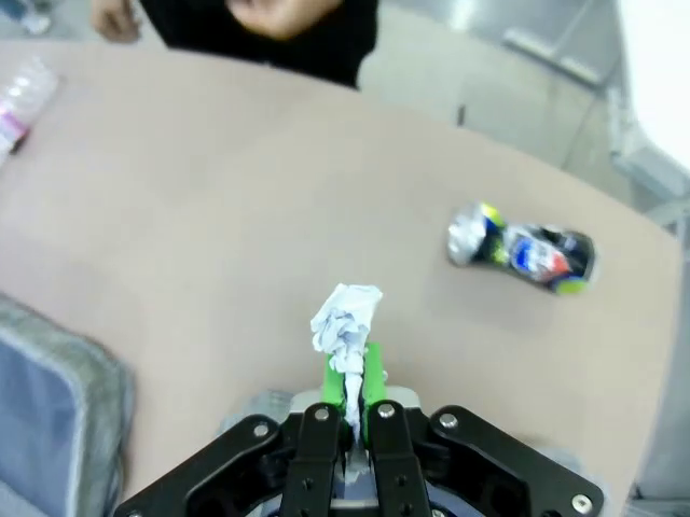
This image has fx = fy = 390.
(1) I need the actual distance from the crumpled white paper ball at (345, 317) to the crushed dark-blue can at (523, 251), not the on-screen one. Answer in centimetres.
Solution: 18.7 centimeters
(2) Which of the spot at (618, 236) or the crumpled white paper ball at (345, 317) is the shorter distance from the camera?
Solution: The crumpled white paper ball at (345, 317)
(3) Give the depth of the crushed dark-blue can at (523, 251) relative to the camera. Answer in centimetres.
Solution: 27.0 centimeters
